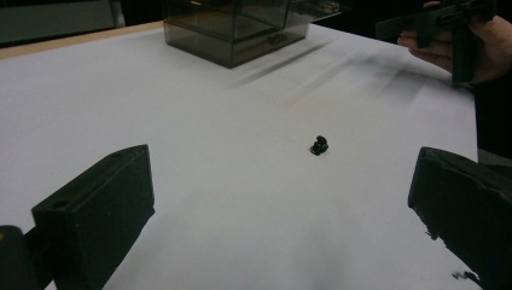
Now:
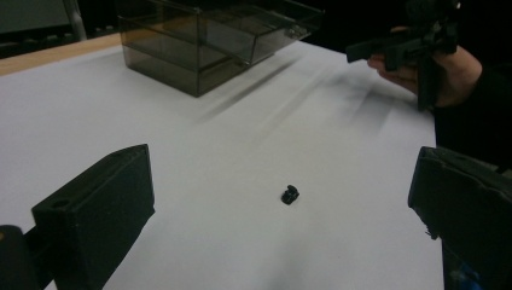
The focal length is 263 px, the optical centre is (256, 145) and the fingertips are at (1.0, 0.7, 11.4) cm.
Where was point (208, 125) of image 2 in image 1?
[238, 90]
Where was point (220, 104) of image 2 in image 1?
[252, 75]
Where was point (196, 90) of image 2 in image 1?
[230, 61]
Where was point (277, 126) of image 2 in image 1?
[306, 94]
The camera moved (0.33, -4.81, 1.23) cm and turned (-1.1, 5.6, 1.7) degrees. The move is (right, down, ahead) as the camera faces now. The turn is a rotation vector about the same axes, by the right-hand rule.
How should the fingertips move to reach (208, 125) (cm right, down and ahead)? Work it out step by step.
In image 1: (238, 90)
Lens distortion: small
Without the rotation = (238, 90) rotated by (1.1, -5.6, -1.7) degrees = (210, 85)
Shift in y = 85 - 125 = -40 px
Pixels from centre = 85 - 145 = -60 px
Depth = (focal length × move down - pixels from centre × move ahead) / shift = (263 × (-4.81) - (-60) × 1.23) / (-40) = (-1265.03 - (-73.8)) / (-40) = -1191.23 / (-40) = 29.8 cm
Right of the camera = (x - centre x) × depth / focal length = (208 - 256) × 29.8 / 263 = -5.4 cm
Down from the camera = (y - centre y) × depth / focal length = (125 - 145) × 29.8 / 263 = -2.3 cm
From the fingertips = (right, down, depth) - fingertips = (-5.4, -2.3, 29.8) - (1.0, 0.7, 11.4) = (-6.4, -3.0, 18.4) cm
Would the fingertips close on that exact spot? no
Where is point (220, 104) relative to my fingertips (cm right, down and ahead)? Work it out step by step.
In image 1: (252, 75)
Lens distortion: small
Without the rotation = (252, 75) rotated by (1.1, -5.6, -1.7) degrees = (224, 70)
Shift in y = 70 - 104 = -34 px
Pixels from centre = 70 - 145 = -75 px
Depth = (focal length × move down - pixels from centre × move ahead) / shift = (263 × (-4.81) - (-75) × 1.23) / (-34) = (-1265.03 - (-92.25)) / (-34) = -1172.78 / (-34) = 34.5 cm
Right of the camera = (x - centre x) × depth / focal length = (220 - 256) × 34.5 / 263 = -4.7 cm
Down from the camera = (y - centre y) × depth / focal length = (104 - 145) × 34.5 / 263 = -5.4 cm
From the fingertips = (right, down, depth) - fingertips = (-4.7, -5.4, 34.5) - (1.0, 0.7, 11.4) = (-5.7, -6.1, 23.1) cm
Would the fingertips close on that exact spot? no
